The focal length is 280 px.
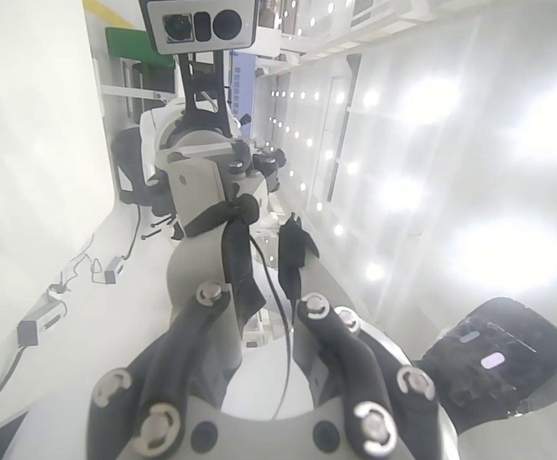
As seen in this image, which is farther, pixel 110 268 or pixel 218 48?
pixel 110 268

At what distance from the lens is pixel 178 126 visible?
0.240m

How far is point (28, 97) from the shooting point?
44.3cm

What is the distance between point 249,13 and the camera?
170mm

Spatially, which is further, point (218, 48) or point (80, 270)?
point (80, 270)

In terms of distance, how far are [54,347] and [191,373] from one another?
7.222 ft

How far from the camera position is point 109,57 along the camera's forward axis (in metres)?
2.284

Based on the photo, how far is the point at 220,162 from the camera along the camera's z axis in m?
0.184

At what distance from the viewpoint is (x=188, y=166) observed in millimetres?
145

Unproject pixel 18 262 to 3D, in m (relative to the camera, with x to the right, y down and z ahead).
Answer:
(-0.393, 0.049, 0.419)

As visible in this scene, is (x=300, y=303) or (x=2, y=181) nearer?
(x=300, y=303)

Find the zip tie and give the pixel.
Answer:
(287, 333)

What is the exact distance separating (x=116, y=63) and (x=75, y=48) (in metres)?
2.324

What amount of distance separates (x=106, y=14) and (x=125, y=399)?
3.079m

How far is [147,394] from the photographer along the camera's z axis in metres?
0.062

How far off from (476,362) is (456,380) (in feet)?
0.152

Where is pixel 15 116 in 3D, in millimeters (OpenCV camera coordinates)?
(-390, -167, 415)

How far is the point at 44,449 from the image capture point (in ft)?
1.199
